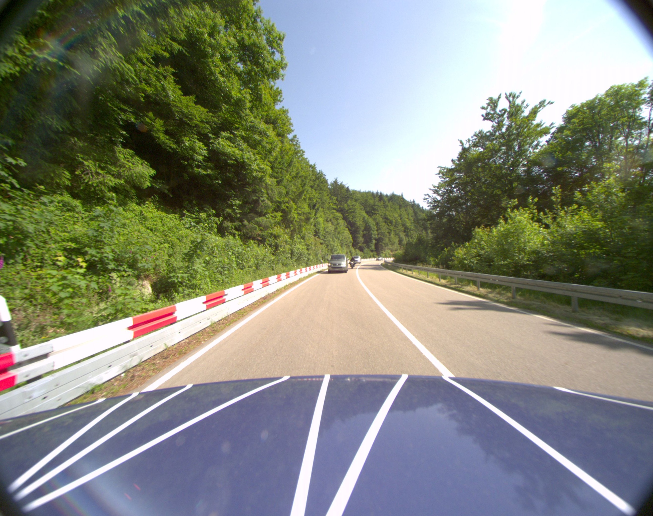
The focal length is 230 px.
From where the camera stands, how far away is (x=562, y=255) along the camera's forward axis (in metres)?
9.57

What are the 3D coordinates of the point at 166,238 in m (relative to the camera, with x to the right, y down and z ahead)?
(-6.38, -0.85, 9.07)

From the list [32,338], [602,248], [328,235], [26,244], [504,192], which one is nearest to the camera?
[32,338]

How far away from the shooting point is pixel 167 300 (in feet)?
22.7

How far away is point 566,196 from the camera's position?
21535 millimetres

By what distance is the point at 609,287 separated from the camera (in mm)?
7860

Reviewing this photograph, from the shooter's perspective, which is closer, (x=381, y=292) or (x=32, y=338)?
(x=32, y=338)

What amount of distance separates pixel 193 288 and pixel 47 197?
4383mm

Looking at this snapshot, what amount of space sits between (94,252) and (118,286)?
137 cm

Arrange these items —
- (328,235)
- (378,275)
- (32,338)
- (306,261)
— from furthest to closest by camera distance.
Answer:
1. (328,235)
2. (306,261)
3. (378,275)
4. (32,338)

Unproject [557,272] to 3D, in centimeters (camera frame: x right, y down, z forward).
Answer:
(1002, 52, 1001)

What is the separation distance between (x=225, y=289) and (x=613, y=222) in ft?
44.3

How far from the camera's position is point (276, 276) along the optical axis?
1354 centimetres

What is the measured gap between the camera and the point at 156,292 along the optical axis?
22.5 feet

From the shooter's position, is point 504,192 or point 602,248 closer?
point 602,248

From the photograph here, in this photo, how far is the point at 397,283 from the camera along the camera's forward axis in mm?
14150

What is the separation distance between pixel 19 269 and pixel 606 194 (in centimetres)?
1756

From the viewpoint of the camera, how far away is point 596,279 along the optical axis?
8.35 meters

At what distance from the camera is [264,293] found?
9.45 metres

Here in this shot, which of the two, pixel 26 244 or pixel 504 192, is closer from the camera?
pixel 26 244

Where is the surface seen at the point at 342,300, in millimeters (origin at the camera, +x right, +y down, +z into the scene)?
(581, 1544, 8842)

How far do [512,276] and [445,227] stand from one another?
25971mm

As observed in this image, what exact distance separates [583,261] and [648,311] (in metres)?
5.90
